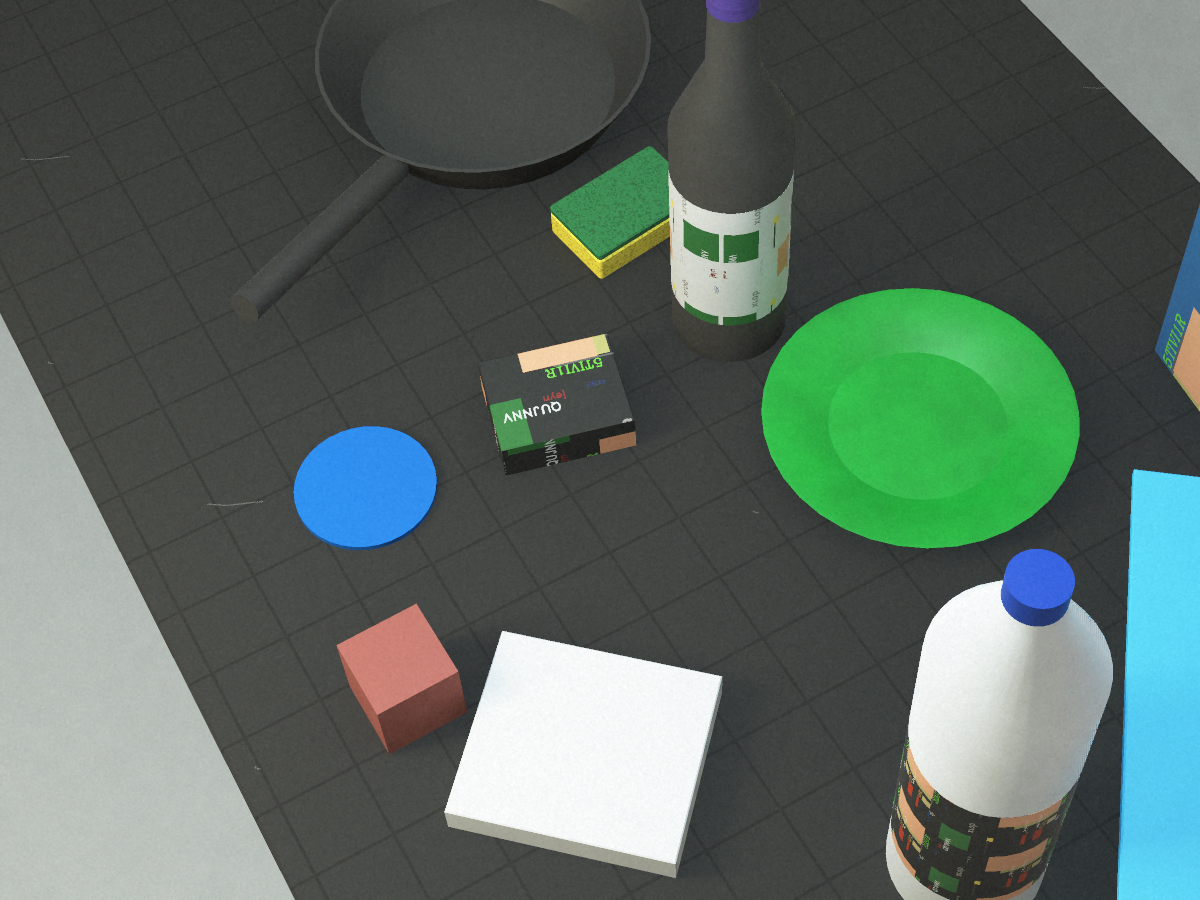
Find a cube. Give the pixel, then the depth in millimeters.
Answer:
(403, 678), 1156 millimeters

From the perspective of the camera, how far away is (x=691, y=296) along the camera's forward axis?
129.1 centimetres

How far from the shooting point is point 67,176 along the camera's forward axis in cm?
145.0

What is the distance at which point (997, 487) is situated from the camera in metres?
1.260

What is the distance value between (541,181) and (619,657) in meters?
0.394

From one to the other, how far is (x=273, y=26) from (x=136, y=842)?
0.874m

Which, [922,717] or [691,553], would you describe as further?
[691,553]

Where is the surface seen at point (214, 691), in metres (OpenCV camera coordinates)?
(-0.231, 0.145, 1.216)

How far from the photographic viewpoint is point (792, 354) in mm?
1315

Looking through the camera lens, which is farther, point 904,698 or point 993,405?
point 993,405

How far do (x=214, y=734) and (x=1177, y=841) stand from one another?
21.68 inches

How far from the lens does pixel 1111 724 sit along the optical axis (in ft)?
3.862

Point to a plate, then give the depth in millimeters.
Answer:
(920, 418), 1297 millimeters

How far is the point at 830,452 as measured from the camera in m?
1.284

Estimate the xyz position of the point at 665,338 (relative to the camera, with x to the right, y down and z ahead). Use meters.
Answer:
(0.044, -0.074, 1.346)

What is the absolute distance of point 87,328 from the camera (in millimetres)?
1373

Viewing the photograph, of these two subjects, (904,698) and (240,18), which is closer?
(904,698)

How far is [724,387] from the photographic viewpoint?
132.2 centimetres

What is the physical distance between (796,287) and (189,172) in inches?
17.42
